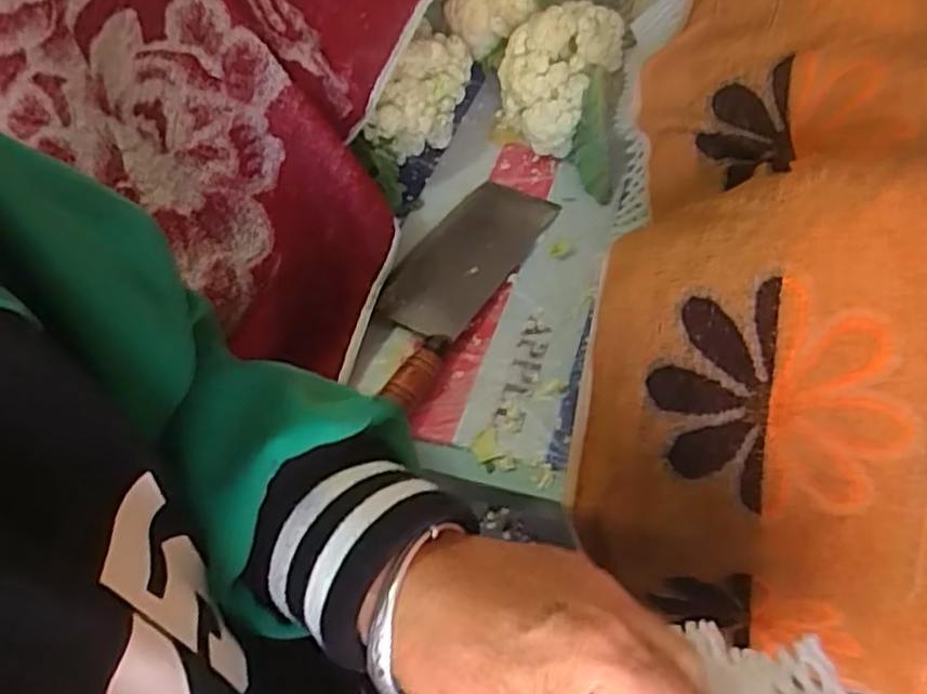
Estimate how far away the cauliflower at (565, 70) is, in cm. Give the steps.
Endpoints: (601, 5), (519, 140)
Actual size ≈ 15.1 cm
Size in pixels = sqrt((601 - 519)^2 + (140 - 5)^2) = 158 px
Focal length ≈ 720 px
Distance = focal length * actual size / size in pixels = 720 * 15.1 / 158 = 68.8 cm
